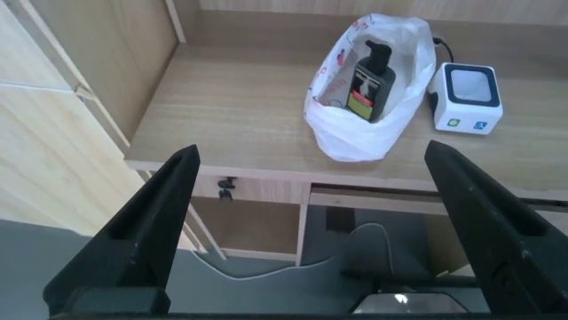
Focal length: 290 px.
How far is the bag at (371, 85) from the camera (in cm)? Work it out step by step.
Real span ~ 16.7 cm
Edge pixels: (326, 57), (414, 112)
Span in pixels = sqrt((414 - 326)**2 + (112 - 57)**2) = 104 px
Distance from the camera = focal length * real span / span in pixels = 290 * 16.7 / 104 = 46.6 cm
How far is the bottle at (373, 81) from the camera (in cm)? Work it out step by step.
Real span ~ 6.3 cm
Edge pixels: (354, 74), (390, 88)
Span in pixels = sqrt((390 - 354)**2 + (88 - 74)**2) = 39 px
Distance from the camera = focal length * real span / span in pixels = 290 * 6.3 / 39 = 46.8 cm
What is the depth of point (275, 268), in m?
1.065
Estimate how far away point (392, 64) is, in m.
0.600
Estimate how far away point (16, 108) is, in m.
0.470
